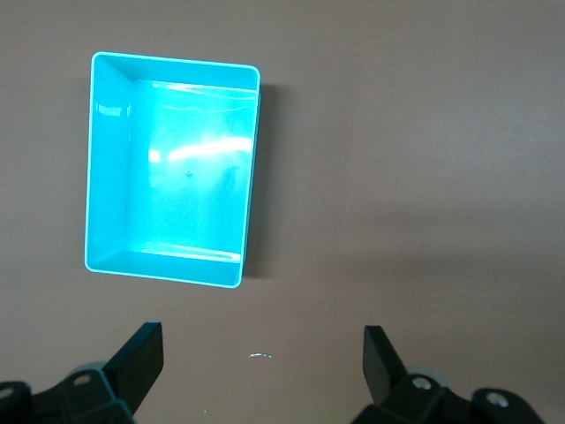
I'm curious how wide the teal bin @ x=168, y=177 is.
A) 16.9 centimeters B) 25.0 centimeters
B
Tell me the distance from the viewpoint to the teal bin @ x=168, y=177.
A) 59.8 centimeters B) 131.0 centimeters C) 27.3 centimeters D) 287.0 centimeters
A
